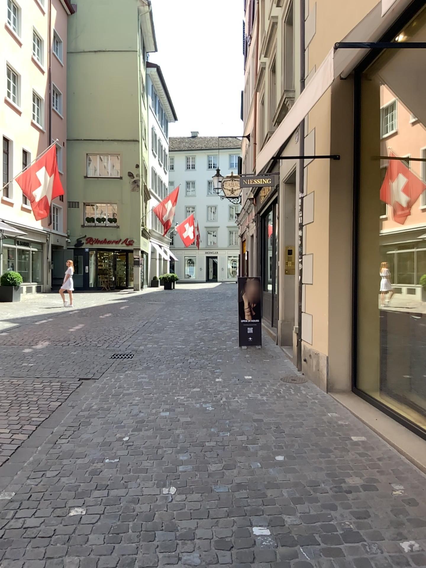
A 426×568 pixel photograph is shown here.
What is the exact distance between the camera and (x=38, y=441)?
149 inches

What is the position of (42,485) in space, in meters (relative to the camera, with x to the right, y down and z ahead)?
(-1.09, 1.30, 3.02)

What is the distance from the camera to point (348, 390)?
4801 mm

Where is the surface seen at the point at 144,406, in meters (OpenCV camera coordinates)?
(-0.68, 1.21, 4.64)

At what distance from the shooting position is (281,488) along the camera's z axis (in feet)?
9.61

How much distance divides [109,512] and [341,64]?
2.83 metres

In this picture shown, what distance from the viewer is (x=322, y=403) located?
4.59 meters

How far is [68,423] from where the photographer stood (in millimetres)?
4172

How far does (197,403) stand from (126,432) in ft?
3.04

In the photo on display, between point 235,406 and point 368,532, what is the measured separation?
2.24 m

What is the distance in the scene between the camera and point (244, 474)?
3.12m

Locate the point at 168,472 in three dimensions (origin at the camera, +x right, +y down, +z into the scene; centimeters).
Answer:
(-30, 128, 318)

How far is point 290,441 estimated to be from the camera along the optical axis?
12.1ft

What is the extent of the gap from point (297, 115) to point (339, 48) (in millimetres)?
676

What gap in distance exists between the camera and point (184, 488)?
9.71 feet

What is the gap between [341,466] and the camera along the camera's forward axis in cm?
325
